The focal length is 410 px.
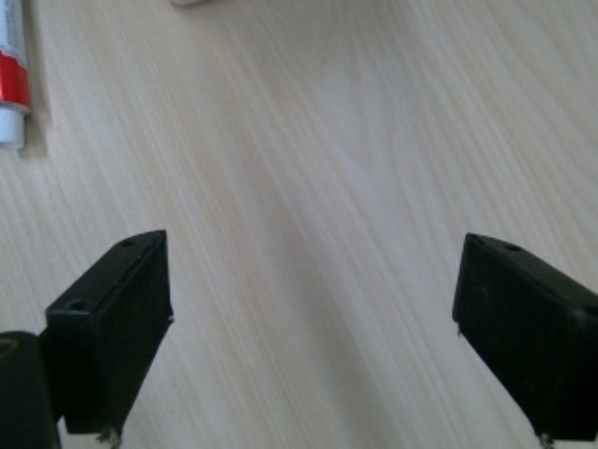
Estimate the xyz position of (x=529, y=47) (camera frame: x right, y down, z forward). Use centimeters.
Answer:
(13.3, -10.2, 24.2)

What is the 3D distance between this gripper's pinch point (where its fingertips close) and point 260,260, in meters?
0.103

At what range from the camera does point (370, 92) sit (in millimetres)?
227

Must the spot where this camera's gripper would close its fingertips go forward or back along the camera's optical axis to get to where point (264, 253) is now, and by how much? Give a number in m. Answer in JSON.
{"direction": "forward", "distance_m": 0.101}

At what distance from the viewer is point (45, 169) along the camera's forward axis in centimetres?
20.0

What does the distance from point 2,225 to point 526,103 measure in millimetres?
291

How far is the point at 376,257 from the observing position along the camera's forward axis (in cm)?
22.2

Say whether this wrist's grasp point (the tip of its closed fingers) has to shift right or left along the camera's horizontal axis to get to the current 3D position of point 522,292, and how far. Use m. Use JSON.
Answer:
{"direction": "right", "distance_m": 0.041}

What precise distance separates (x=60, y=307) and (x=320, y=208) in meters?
0.165

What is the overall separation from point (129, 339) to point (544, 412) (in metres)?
0.075

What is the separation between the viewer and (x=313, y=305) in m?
0.216

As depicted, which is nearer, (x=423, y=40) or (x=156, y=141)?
(x=156, y=141)

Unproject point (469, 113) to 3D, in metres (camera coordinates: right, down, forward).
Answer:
(0.096, -0.063, 0.234)

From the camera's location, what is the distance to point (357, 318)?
8.61 inches

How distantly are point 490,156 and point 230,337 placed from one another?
174 mm

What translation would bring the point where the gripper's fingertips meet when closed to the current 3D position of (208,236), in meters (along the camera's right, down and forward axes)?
(-0.049, 0.000, 0.097)

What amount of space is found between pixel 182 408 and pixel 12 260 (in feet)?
0.375

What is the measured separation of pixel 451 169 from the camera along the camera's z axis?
0.231 metres

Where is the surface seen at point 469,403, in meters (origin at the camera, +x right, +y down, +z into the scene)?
(0.092, 0.097, 0.225)

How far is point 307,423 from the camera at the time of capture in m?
0.212

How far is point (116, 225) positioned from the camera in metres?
0.204

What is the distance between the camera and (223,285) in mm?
209

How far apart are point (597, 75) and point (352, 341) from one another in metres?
0.210

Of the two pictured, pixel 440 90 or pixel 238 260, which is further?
pixel 440 90
